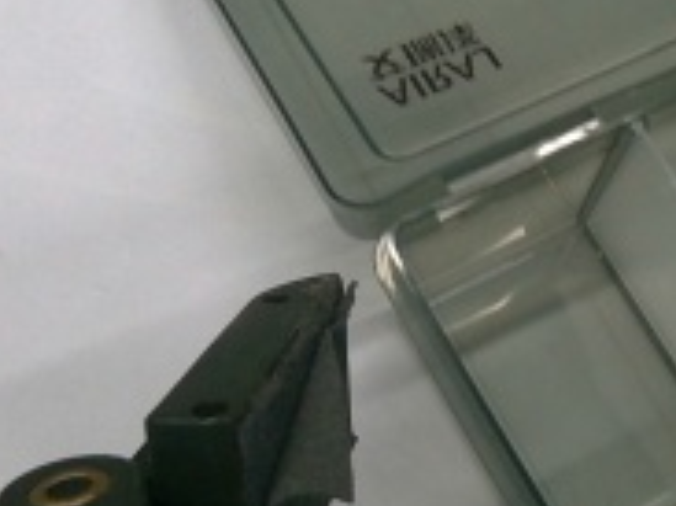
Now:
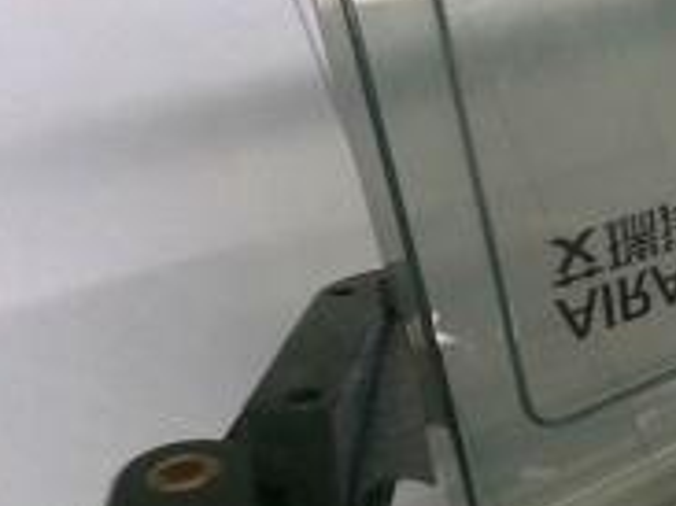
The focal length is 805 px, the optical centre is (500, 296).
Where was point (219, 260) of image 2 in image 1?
[161, 86]
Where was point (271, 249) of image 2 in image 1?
[201, 75]
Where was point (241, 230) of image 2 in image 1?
[177, 65]
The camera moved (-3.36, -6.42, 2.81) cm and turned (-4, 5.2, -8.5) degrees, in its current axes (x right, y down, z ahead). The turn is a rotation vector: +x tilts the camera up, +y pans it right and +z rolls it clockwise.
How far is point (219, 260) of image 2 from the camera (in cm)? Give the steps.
In image 1: (161, 86)
Lens distortion: small
Corrected for the turn = (161, 86) rotated by (4, -5.2, 8.5) degrees = (104, -43)
Shift in y = -43 - 260 = -303 px
Pixels from centre = -43 - 296 = -339 px
Depth = (focal length × move down - pixels from centre × move ahead) / shift = (805 × (-6.42) - (-339) × 2.81) / (-303) = (-5168.1 - (-952.59)) / (-303) = -4215.51 / (-303) = 13.9 cm
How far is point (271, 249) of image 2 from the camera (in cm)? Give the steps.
In image 1: (201, 75)
Lens distortion: small
Corrected for the turn = (201, 75) rotated by (4, -5.2, 8.5) degrees = (150, -47)
Shift in y = -47 - 249 = -296 px
Pixels from centre = -47 - 296 = -343 px
Depth = (focal length × move down - pixels from centre × move ahead) / shift = (805 × (-6.42) - (-343) × 2.81) / (-296) = (-5168.1 - (-963.83)) / (-296) = -4204.27 / (-296) = 14.2 cm
